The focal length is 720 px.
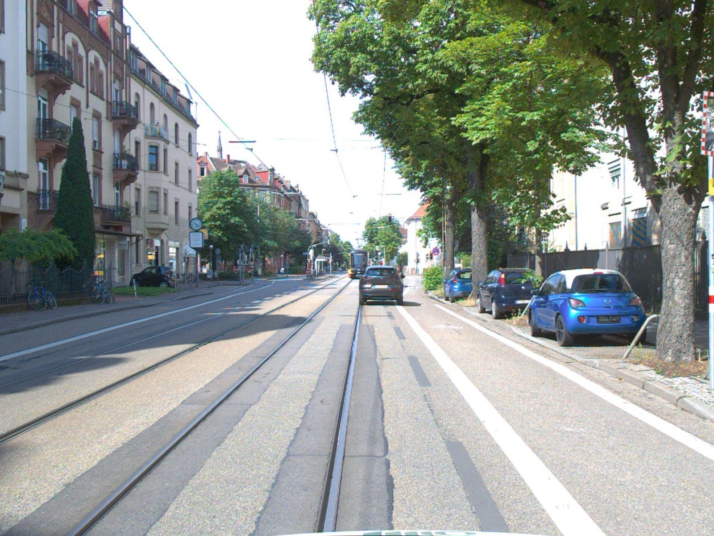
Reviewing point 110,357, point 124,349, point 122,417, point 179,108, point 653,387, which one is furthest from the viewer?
point 179,108

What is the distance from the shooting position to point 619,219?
1618 inches

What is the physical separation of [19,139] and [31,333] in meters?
21.8

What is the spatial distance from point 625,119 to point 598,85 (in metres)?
0.65

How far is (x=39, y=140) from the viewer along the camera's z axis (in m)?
38.4

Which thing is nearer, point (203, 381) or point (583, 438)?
point (583, 438)

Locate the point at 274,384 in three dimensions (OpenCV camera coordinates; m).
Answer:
(-1.06, 1.44, 9.37)

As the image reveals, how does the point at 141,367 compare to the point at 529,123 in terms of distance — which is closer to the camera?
the point at 141,367

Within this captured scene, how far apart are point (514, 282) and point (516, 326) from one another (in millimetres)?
3891

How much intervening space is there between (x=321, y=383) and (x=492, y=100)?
35.2 feet

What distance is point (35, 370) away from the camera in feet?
36.5

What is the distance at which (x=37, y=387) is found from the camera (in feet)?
30.8

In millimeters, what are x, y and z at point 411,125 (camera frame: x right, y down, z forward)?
(2419, -6060, 31994)

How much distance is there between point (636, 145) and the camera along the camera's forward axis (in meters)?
11.0

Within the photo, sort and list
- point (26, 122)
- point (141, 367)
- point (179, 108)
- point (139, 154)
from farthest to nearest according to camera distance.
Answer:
1. point (179, 108)
2. point (139, 154)
3. point (26, 122)
4. point (141, 367)

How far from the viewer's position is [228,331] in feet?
57.6

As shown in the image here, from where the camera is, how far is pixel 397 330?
17309 mm

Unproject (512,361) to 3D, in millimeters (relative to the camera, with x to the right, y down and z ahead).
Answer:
(2575, 1472, 11893)

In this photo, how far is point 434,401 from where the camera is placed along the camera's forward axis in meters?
8.24

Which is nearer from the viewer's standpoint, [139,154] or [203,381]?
[203,381]

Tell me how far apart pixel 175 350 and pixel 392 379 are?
5.24 meters

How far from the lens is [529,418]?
23.9 feet

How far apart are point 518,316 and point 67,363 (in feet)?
40.2
